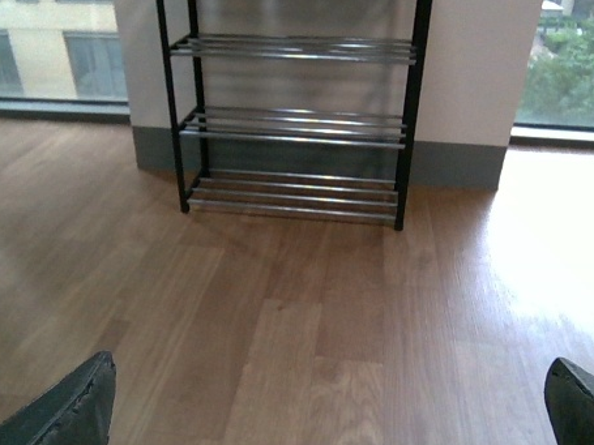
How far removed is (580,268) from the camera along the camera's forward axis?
102.1 cm

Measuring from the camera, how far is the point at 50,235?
1.118m

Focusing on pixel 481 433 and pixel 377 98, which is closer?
pixel 481 433

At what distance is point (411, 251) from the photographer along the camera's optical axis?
1078 mm

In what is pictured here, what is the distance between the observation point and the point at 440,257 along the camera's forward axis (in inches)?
41.50

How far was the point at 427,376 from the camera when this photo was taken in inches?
30.59

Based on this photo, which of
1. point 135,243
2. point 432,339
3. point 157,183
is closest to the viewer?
point 432,339

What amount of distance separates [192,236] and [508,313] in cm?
64.5

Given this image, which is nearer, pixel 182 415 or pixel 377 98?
pixel 182 415

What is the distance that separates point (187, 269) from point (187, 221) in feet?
0.629

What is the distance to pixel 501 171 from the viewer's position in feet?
4.200

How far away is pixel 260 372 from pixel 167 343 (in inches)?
6.53

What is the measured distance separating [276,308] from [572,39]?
3.693 feet

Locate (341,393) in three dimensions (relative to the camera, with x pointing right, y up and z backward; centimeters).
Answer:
(6.5, -25.1, -74.8)

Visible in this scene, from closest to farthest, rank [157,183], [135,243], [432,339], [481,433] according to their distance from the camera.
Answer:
1. [481,433]
2. [432,339]
3. [135,243]
4. [157,183]

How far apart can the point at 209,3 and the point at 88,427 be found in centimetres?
121.9

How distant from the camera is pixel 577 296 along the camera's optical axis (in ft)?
3.100

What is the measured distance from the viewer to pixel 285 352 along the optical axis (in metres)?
0.819

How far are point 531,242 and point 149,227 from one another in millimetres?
828

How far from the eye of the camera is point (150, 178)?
137.3 centimetres

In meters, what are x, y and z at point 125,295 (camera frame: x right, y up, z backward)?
(-0.313, -0.134, -0.940)

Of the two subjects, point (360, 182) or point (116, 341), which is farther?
point (360, 182)

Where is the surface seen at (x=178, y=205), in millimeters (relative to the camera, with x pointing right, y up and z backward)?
(-284, 39, -1242)
